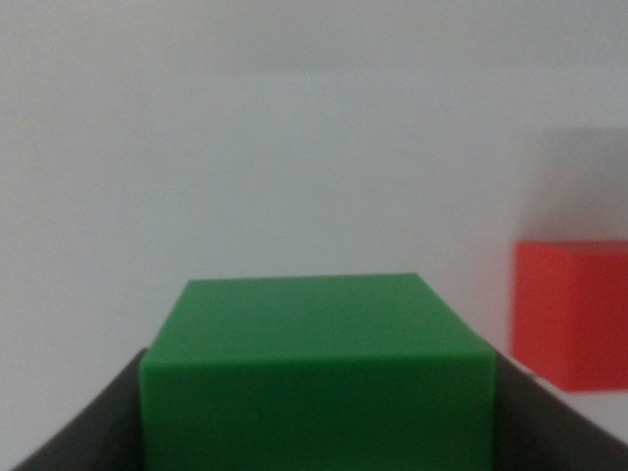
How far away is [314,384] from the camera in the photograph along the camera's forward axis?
9.3 cm

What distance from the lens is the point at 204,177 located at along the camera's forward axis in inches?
9.79

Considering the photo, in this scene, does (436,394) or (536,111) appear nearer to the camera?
(436,394)

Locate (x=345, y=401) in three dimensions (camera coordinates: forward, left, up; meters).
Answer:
(0.094, -0.005, -0.025)

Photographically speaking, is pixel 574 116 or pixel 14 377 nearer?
pixel 14 377

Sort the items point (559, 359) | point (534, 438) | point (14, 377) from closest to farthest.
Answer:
point (534, 438), point (559, 359), point (14, 377)

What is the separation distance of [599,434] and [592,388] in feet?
0.470

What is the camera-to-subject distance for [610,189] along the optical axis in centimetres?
26.9

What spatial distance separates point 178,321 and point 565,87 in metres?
0.212

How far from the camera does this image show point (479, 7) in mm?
259

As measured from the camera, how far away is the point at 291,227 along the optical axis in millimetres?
254

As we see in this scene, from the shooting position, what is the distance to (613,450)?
7.8 cm

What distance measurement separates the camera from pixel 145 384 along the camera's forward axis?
9.5 cm

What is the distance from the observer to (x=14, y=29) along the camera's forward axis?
0.237 meters

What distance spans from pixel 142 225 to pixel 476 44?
0.155 m

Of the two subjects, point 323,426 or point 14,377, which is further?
point 14,377

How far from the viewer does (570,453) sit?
0.078 m

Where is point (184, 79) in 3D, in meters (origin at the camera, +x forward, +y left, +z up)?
(0.246, 0.051, 0.062)

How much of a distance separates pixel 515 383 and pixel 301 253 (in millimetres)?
163

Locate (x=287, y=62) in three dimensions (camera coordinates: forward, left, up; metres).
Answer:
(0.251, 0.011, 0.069)

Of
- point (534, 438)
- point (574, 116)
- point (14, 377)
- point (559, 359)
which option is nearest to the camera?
point (534, 438)

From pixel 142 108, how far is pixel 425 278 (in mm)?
134
